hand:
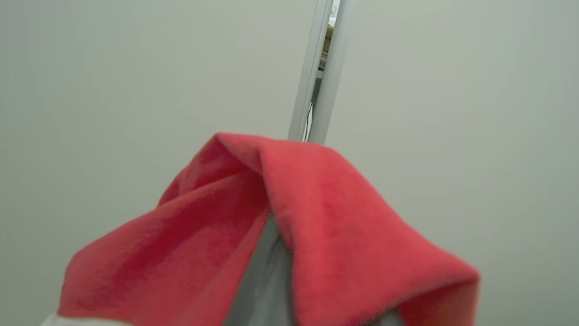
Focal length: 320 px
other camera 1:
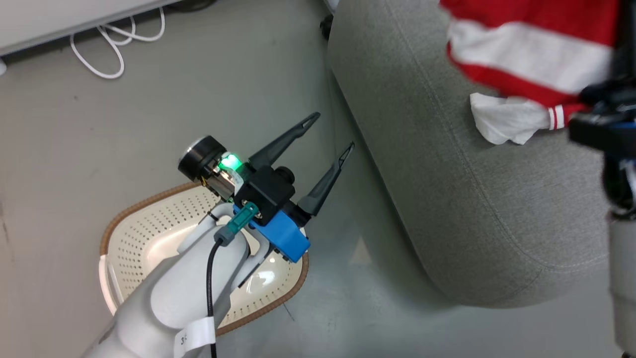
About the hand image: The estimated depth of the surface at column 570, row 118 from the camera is 70.5 cm.
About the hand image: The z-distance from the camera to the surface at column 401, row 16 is 61.1 cm.
